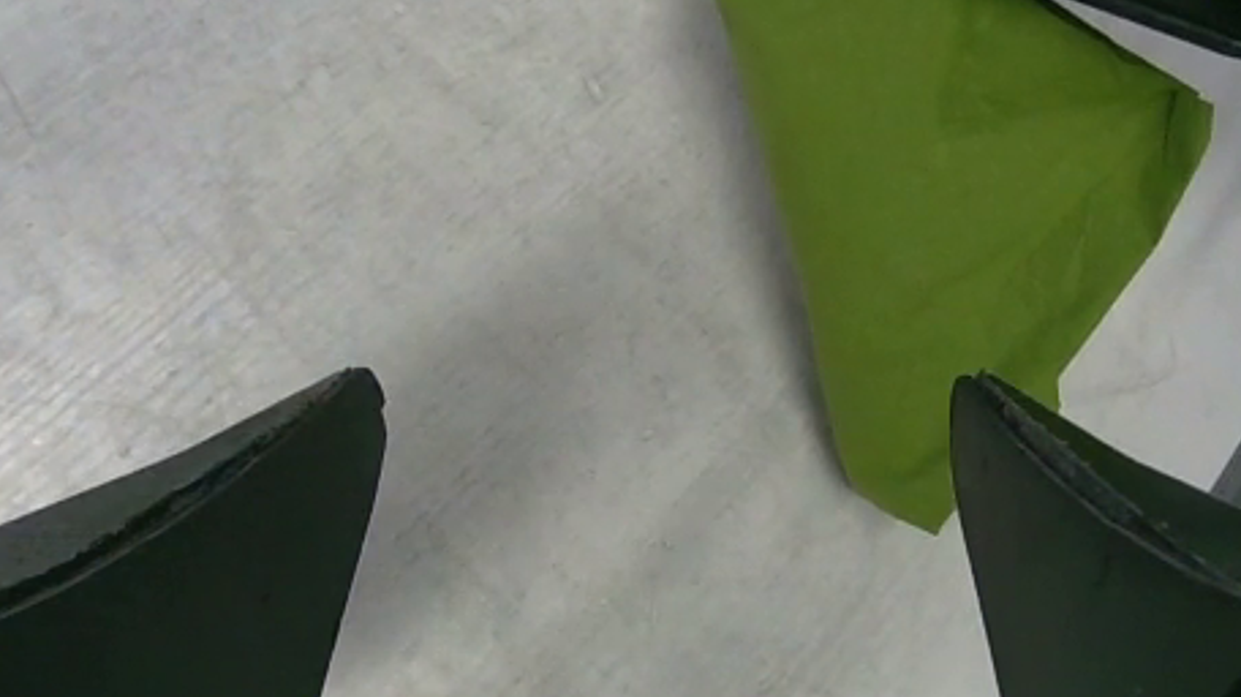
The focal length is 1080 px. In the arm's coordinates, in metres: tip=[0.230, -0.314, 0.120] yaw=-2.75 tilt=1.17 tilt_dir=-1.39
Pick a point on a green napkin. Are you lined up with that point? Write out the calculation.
Green napkin: at (986, 164)
Spot straight below the gripper: (479, 442)
Gap right in the image ~ 0.089 m
Gap up in the image ~ 0.058 m
Image right, in the arm's axes = (cos(yaw), sin(yaw)) = (cos(-2.75), sin(-2.75)) = (-0.924, -0.382)
Image up, in the arm's axes = (-sin(yaw), cos(yaw)) = (0.382, -0.924)
Move = gap right * image right + gap up * image up = 0.089 * (-0.924, -0.382) + 0.058 * (0.382, -0.924) = (-0.060, -0.088) m
New position = tip + move = (0.230, -0.314) + (-0.060, -0.088) = (0.170, -0.402) m
Length of the move = sqrt((-0.060)**2 + (-0.088)**2) = 0.107 m
Lined up (within 0.02 m)? 0.107 >= 0.02, so no
